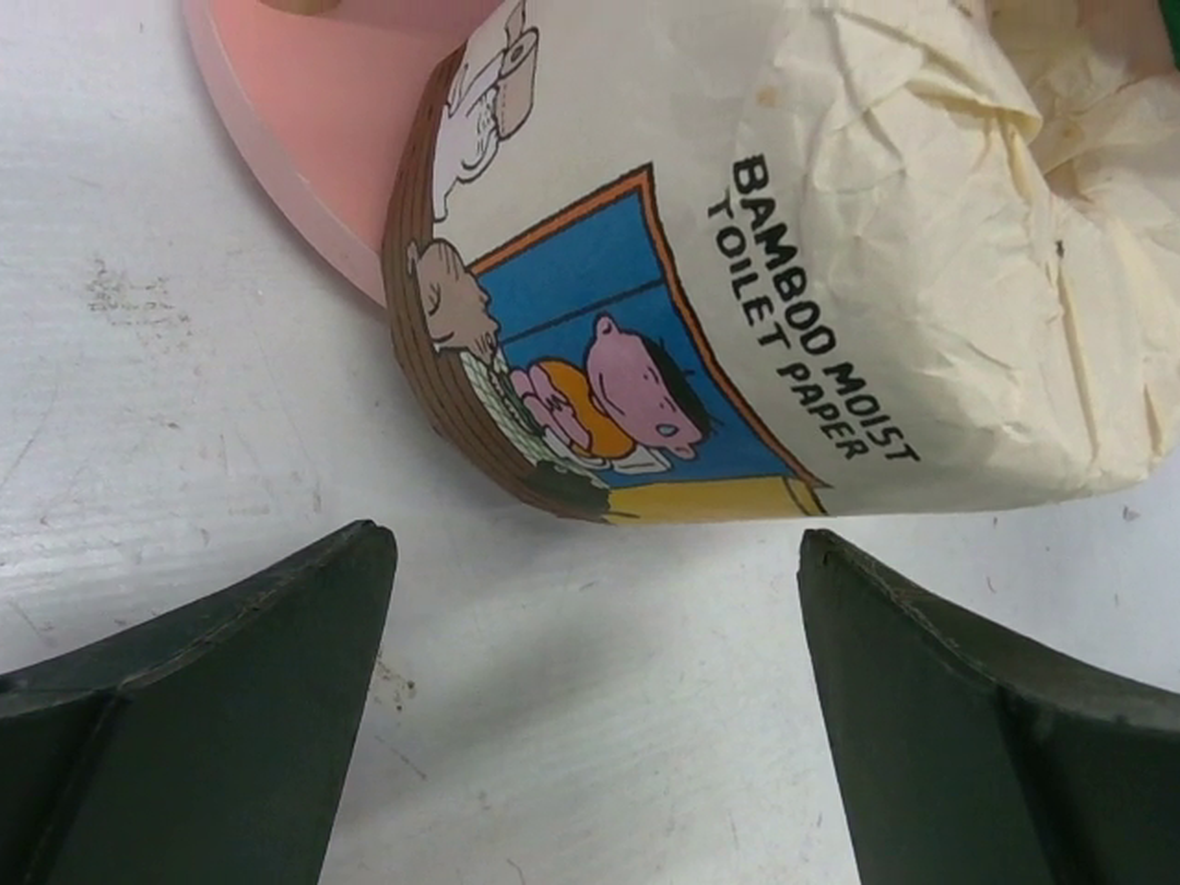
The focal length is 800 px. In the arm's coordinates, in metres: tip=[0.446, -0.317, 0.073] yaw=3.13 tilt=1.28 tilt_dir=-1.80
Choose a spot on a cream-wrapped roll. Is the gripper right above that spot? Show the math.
Cream-wrapped roll: at (799, 244)
Going straight down, the gripper lands at: (591, 543)
Error right in the image ≈ -0.020 m (as if seen from straight overhead; perspective puts the point's pixel right of the landing spot)
Error up in the image ≈ 0.020 m
Image right, in the arm's axes = (cos(yaw), sin(yaw)) = (cos(3.13), sin(3.13)) = (-1.000, 0.012)
Image up, in the arm's axes = (-sin(yaw), cos(yaw)) = (-0.012, -1.000)
Move = error right × image right + error up × image up = -0.020 × (-1.000, 0.012) + 0.020 × (-0.012, -1.000) = (0.020, -0.020) m
Goal = tip + move = (0.446, -0.317) + (0.020, -0.020) = (0.466, -0.337) m
Length of the move = √(0.020² + (-0.020)²) = 0.028 m
Lined up (within 0.02 m)? 0.028 ≥ 0.02, so no
